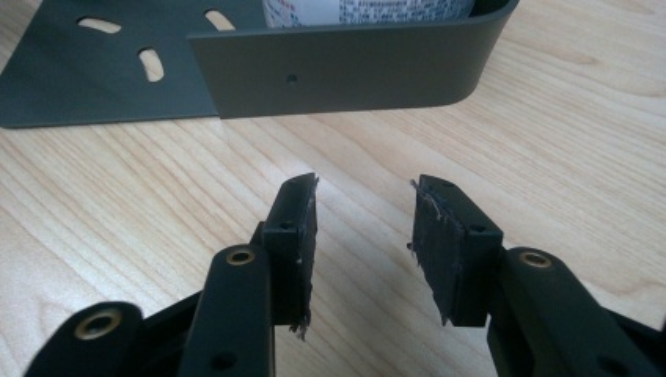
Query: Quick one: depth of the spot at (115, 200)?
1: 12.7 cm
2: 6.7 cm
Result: 1
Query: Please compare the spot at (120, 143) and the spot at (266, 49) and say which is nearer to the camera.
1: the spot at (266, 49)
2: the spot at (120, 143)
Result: 1
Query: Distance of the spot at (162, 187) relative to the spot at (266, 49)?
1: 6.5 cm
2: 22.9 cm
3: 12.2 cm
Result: 1
